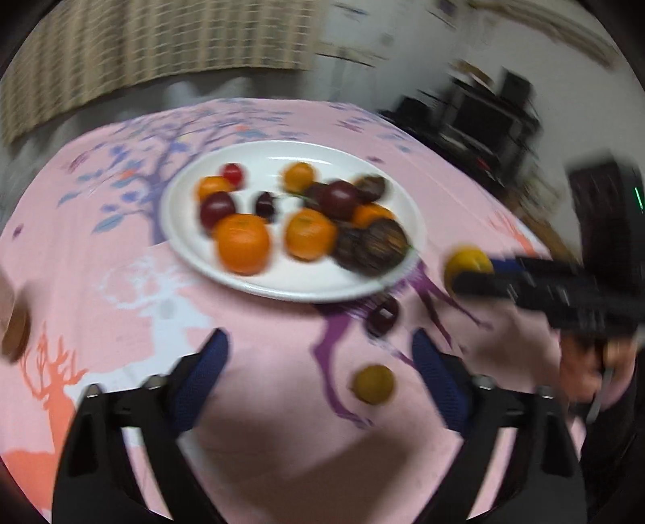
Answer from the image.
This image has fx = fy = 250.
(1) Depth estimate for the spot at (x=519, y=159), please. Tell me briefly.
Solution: The camera is 0.903m from the spot at (x=519, y=159).
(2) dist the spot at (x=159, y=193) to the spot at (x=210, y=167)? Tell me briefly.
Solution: I'd say 0.070m.
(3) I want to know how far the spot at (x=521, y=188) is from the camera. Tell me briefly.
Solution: 0.990m or so.
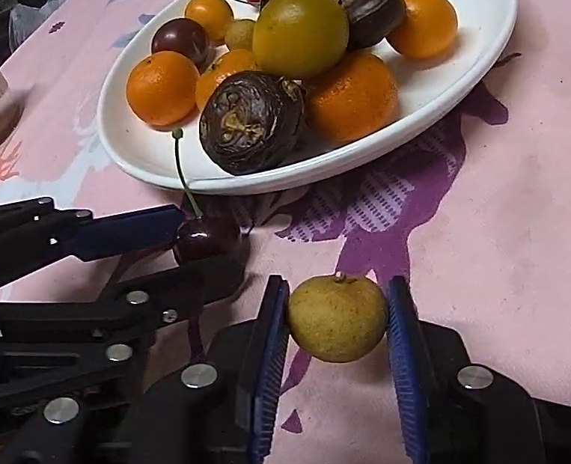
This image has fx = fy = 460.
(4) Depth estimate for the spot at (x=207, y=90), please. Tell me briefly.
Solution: The camera is 0.227m from the spot at (x=207, y=90).
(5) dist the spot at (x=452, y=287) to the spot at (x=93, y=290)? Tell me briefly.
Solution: I'd say 0.172m.
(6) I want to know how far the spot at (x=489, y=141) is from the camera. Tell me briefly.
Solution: 0.183m or so.
